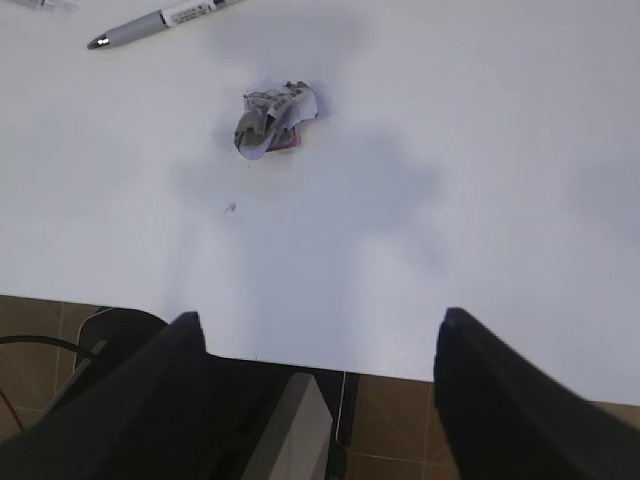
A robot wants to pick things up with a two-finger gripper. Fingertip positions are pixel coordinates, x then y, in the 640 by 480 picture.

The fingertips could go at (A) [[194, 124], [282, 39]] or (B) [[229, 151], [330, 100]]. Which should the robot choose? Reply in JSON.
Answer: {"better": "B", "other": "misses"}

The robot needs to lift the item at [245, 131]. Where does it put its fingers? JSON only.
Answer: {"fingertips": [[219, 148], [337, 96]]}

